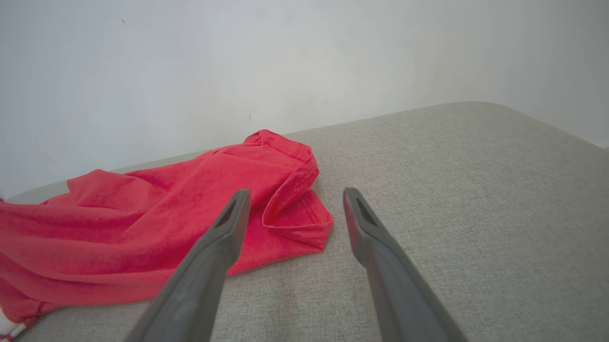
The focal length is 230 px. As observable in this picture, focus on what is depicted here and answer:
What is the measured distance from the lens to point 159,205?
0.679 ft

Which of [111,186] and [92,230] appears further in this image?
[111,186]

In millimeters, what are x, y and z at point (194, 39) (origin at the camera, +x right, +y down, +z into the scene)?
(-232, -316, 480)

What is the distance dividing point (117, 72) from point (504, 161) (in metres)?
0.726

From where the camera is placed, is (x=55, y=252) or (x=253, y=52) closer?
(x=55, y=252)

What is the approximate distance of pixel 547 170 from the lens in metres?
0.223

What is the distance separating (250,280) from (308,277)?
0.151 ft

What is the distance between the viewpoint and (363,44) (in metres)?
0.494

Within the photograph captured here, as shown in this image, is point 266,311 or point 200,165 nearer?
point 266,311

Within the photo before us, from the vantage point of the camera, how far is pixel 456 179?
9.15 inches

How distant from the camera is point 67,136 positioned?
22.96 inches

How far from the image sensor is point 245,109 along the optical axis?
1.846ft

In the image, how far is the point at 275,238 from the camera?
0.191 m

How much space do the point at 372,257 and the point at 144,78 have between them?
64.7cm

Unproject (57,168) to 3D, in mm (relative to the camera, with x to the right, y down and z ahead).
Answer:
(-703, -59, 630)

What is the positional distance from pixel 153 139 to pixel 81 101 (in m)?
0.178

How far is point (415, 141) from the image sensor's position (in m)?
0.306
